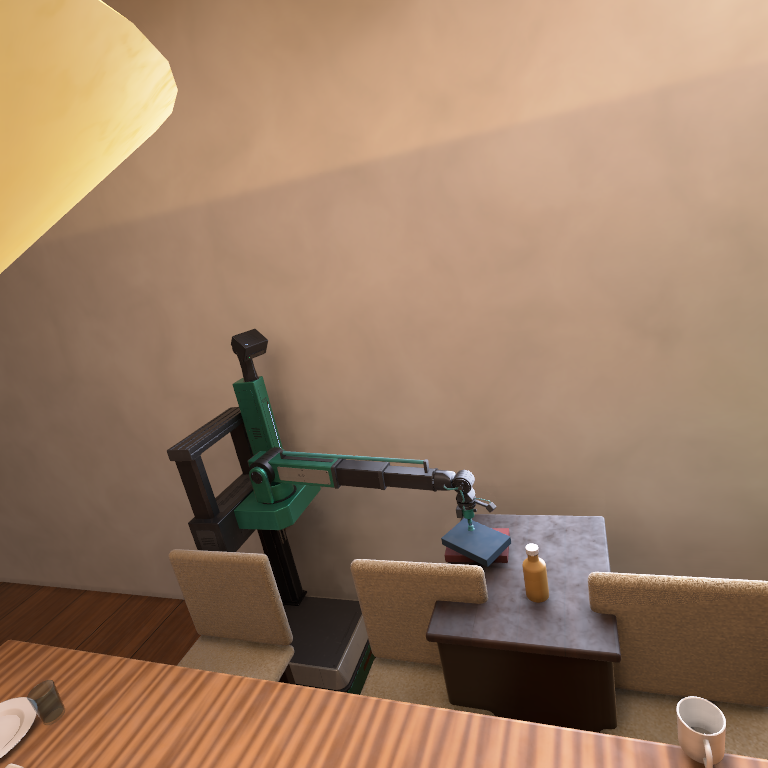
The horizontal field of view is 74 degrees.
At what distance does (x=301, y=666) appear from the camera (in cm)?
218.2

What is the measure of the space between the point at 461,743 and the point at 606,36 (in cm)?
199.9

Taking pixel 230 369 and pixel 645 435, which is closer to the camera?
pixel 645 435

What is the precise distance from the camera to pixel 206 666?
6.487ft

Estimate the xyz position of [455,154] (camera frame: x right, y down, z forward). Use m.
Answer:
(0.251, -0.804, 1.783)

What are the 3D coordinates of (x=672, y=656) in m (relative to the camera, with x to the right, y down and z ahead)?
(0.826, 0.780, 1.456)

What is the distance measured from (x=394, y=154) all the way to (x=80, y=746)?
6.857 ft

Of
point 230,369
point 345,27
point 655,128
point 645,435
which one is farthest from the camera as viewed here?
point 230,369

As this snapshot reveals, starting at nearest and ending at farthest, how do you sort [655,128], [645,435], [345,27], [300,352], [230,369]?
[655,128]
[345,27]
[645,435]
[300,352]
[230,369]

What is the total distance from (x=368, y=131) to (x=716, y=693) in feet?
6.890

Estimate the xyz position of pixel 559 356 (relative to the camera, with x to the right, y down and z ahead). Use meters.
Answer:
(0.661, -0.104, 1.916)

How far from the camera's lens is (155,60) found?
1.082ft

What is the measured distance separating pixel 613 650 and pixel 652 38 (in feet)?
5.738

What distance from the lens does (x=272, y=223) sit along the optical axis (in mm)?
2091

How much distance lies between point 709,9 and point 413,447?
1760 millimetres

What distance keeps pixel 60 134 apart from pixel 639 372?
6.257 ft

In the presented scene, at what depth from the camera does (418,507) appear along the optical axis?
2.362 meters

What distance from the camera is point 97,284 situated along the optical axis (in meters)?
2.493

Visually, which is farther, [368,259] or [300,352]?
[300,352]

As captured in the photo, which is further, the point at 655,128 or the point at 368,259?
the point at 368,259

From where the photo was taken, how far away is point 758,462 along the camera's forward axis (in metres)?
1.827

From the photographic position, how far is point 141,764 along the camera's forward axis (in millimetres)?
1332

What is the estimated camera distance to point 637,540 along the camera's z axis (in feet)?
6.820
